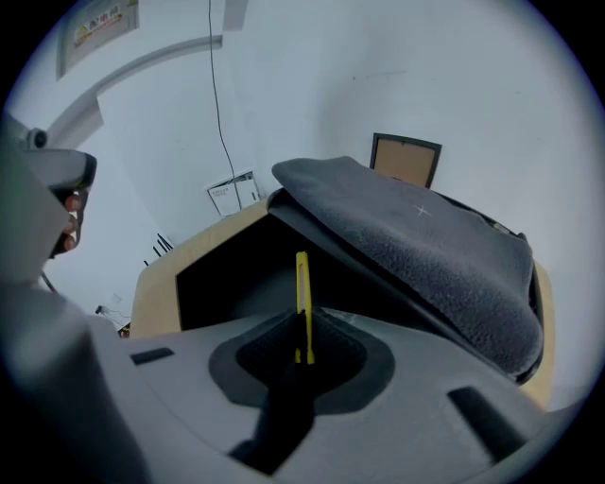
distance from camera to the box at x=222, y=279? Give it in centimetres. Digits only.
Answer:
15.0
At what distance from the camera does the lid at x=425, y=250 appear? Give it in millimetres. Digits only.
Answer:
58
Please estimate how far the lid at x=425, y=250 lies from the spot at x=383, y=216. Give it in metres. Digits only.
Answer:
0.035
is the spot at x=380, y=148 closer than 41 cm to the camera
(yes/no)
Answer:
Yes.
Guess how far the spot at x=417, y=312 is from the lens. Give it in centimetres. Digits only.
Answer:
5.7
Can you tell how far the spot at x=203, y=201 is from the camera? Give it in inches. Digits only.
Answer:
28.8
